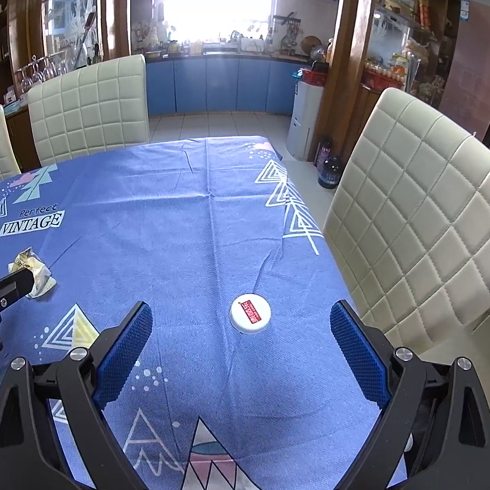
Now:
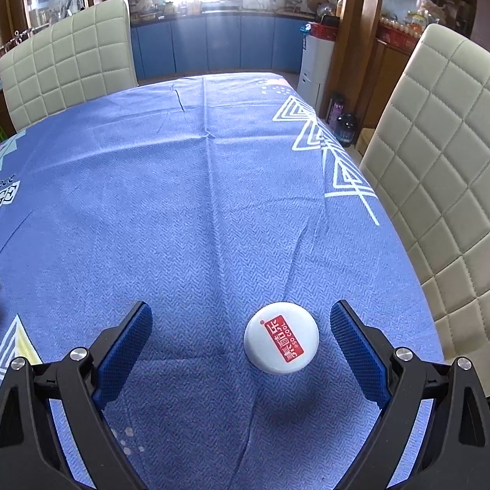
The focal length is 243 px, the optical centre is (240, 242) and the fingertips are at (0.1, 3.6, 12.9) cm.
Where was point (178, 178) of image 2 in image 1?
[191, 223]
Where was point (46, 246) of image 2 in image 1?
[99, 260]
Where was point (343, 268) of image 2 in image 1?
[289, 279]
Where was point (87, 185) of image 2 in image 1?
[127, 223]
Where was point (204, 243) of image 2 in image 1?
[208, 263]
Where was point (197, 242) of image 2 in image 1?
[204, 263]
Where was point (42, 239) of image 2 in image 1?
[95, 256]
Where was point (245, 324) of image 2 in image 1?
[230, 306]
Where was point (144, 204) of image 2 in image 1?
[170, 239]
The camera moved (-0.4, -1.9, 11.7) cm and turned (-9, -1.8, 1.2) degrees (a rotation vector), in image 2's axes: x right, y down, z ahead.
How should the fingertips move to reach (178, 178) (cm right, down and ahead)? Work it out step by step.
In image 1: (191, 223)
Lens distortion: too large to triangulate
Estimated depth ≈ 19.2 cm
Right of the camera ≈ -5.1 cm
Down from the camera ≈ -5.3 cm
Offset = (right, down, depth) - fingertips = (-5.1, -5.3, 19.2) - (0.1, 3.6, 12.9) = (-5.2, -8.9, 6.3) cm
Would closing now pinch that exact spot? no
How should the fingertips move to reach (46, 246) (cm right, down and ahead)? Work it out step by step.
In image 1: (99, 260)
Lens distortion: too large to triangulate
Estimated depth ≈ 15.6 cm
Right of the camera ≈ -16.3 cm
Down from the camera ≈ 0.4 cm
Offset = (right, down, depth) - fingertips = (-16.3, 0.4, 15.6) - (0.1, 3.6, 12.9) = (-16.4, -3.2, 2.7) cm
Would closing now pinch that exact spot? no
